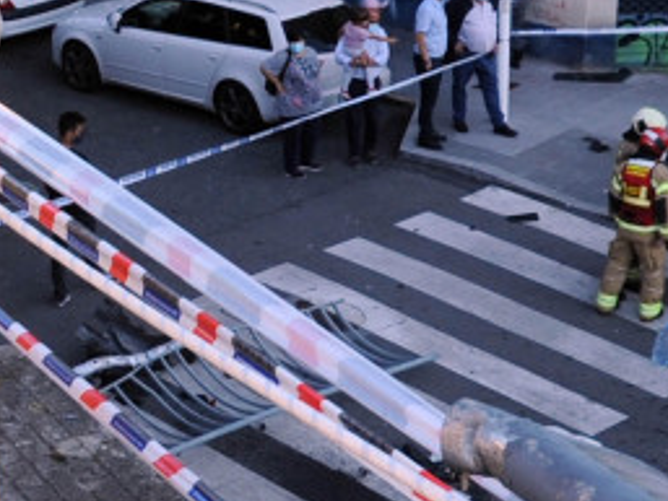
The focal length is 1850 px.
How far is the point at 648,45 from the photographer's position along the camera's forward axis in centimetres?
1981

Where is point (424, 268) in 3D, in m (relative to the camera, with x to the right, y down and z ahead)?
(0.73, 0.14, 14.89)

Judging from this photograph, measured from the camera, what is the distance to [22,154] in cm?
457

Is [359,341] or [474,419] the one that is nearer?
[474,419]

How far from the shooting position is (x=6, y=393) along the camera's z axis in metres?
7.16

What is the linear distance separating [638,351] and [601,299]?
68 cm

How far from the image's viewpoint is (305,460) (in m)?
11.8

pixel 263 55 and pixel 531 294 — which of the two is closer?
pixel 531 294

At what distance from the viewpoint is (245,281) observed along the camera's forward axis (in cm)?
358

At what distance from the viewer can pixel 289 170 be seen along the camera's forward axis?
16.9m

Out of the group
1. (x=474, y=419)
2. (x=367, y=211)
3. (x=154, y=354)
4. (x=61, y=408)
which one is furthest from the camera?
(x=367, y=211)

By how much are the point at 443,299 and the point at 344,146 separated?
141 inches

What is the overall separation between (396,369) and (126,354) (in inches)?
74.1

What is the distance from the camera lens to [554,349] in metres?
13.5

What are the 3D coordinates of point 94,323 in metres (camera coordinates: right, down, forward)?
(-1.66, 0.50, 13.00)

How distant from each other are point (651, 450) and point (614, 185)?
267cm

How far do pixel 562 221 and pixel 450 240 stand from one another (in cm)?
108

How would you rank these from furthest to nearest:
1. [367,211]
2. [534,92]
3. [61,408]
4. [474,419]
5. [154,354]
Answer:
1. [534,92]
2. [367,211]
3. [154,354]
4. [61,408]
5. [474,419]

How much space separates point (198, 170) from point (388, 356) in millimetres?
4557

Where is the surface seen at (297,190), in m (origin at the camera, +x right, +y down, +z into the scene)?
(-0.32, -0.53, 16.53)

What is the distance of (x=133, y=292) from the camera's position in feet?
13.3

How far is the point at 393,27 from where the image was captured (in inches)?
846

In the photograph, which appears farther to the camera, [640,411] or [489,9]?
[489,9]
